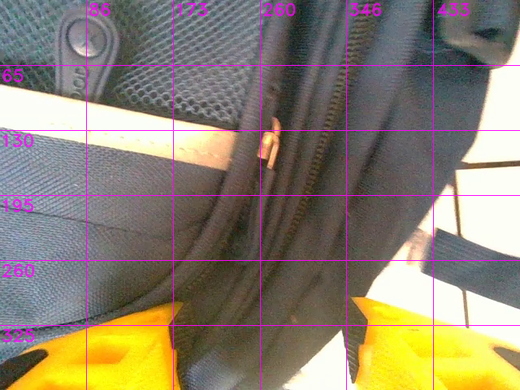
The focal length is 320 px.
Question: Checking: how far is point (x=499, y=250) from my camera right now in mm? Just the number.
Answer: 156

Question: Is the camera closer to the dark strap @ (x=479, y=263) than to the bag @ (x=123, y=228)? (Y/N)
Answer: N

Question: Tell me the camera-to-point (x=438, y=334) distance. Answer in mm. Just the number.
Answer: 69

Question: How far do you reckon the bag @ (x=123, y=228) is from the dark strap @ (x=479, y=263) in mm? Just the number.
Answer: 147

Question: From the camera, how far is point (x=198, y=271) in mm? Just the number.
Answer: 87

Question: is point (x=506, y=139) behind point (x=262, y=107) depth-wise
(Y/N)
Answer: Y

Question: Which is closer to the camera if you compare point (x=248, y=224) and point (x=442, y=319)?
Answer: point (x=248, y=224)

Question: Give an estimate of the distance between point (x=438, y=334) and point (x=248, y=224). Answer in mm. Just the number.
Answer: 53

